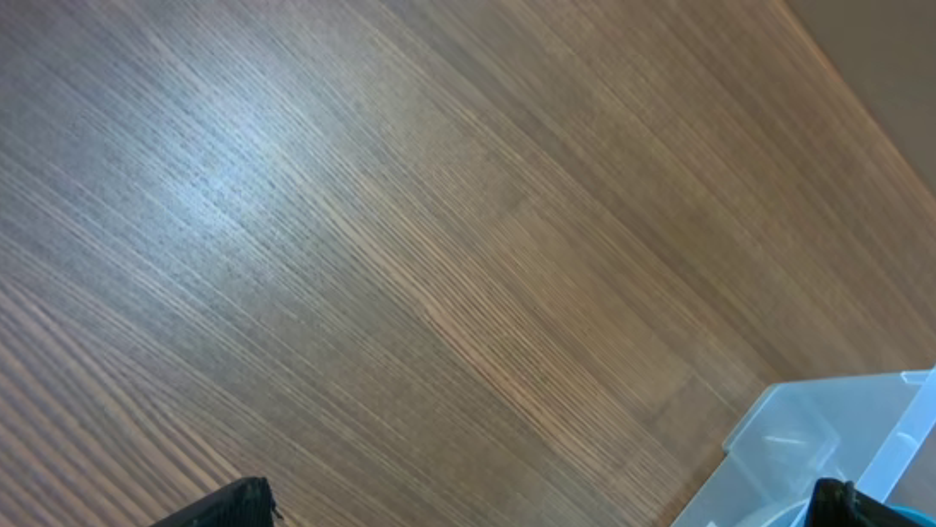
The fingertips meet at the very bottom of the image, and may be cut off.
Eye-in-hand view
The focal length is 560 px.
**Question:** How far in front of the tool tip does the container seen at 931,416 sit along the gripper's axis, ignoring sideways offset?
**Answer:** Moving straight along its axis, the tool tip reaches the level of the container seen at 931,416 after 141 millimeters.

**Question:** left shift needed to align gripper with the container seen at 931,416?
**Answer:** no

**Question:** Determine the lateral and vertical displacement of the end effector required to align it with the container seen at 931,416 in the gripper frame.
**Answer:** In gripper coordinates, pointing the fingers straight at the container seen at 931,416 calls for a shift of 184 millimeters right and 87 millimeters down.

